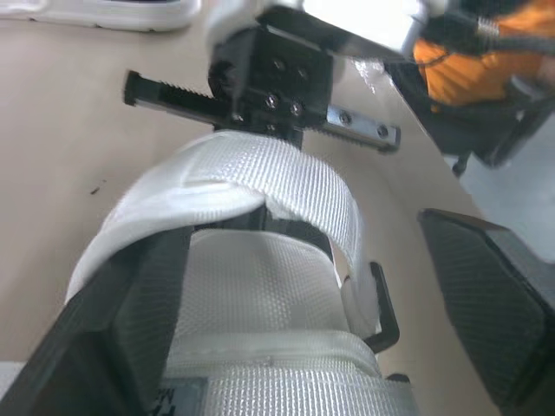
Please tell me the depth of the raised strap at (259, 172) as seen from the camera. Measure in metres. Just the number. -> 0.090
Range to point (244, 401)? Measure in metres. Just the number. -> 0.072
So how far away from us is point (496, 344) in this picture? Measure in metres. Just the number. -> 0.069
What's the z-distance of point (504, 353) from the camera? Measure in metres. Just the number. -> 0.067
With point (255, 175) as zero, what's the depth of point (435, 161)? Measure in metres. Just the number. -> 0.190
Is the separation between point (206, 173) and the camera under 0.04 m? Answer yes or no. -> No.
